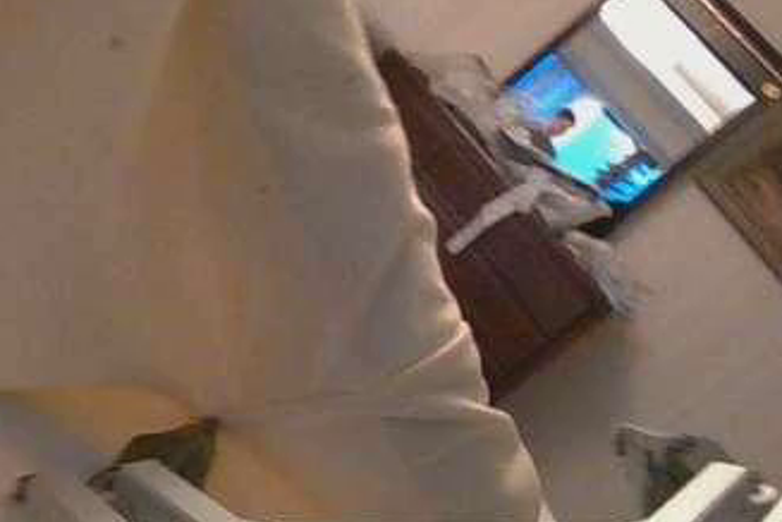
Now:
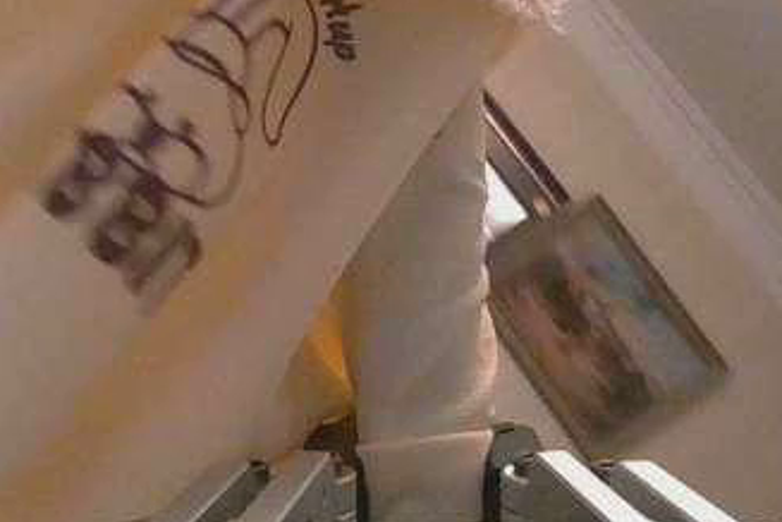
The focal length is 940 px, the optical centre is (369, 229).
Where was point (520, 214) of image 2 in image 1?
[748, 99]
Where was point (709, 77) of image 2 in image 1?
out of view
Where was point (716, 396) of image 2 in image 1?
out of view
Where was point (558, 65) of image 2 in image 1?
out of view
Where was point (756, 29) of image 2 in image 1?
out of view
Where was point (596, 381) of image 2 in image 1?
out of view
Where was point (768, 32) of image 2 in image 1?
out of view
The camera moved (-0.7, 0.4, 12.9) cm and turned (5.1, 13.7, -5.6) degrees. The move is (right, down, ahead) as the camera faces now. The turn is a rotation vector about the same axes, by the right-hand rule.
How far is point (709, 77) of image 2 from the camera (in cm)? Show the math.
In image 1: out of view, so can't triangulate
Depth by eye ≈ 329.7 cm
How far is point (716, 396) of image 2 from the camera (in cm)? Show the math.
In image 1: out of view, so can't triangulate
Depth by eye ≈ 336.5 cm
